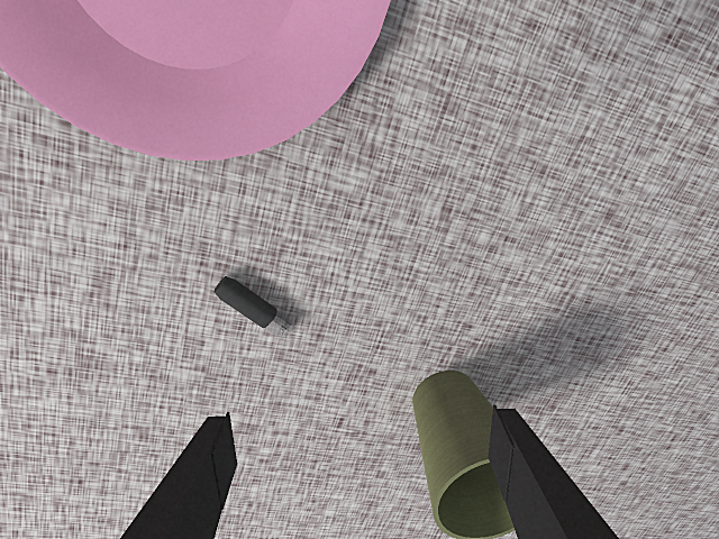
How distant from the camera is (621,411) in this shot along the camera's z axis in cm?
38.1

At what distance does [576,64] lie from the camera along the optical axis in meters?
0.255

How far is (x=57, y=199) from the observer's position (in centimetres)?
24.7

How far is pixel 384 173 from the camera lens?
10.48 inches

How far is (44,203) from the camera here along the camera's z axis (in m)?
0.247

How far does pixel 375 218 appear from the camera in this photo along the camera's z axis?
27.7 cm

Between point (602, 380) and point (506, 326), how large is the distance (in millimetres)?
108

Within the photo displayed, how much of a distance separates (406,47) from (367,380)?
21.9 centimetres

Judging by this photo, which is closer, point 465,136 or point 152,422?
point 465,136

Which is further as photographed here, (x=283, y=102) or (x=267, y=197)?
(x=267, y=197)

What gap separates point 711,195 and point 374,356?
254 mm

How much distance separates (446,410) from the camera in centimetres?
29.5

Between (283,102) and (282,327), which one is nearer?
(283,102)

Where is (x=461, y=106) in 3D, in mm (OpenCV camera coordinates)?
(58, -93, 256)

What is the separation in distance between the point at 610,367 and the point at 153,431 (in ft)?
1.153

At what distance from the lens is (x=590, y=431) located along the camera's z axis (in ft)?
1.267

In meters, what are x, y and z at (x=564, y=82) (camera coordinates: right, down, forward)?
(0.118, -0.108, 0.258)
